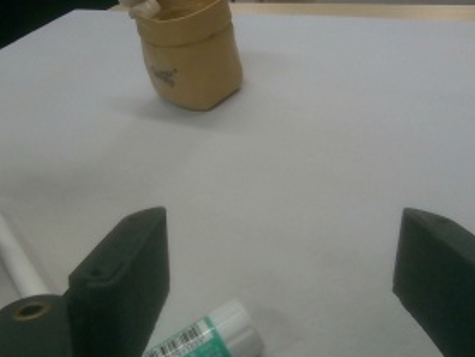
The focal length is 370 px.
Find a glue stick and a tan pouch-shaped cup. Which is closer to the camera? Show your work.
Glue stick: pixel (210, 349), depth ~ 14.4 cm
Tan pouch-shaped cup: pixel (186, 35), depth ~ 27.1 cm
Compare the depths: 14.4 < 27.1
Closer to the camera: glue stick
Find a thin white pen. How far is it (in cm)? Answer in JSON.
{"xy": [24, 277], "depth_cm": 20.7}
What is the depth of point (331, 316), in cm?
17.1
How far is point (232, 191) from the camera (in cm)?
24.3
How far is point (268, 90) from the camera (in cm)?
32.6
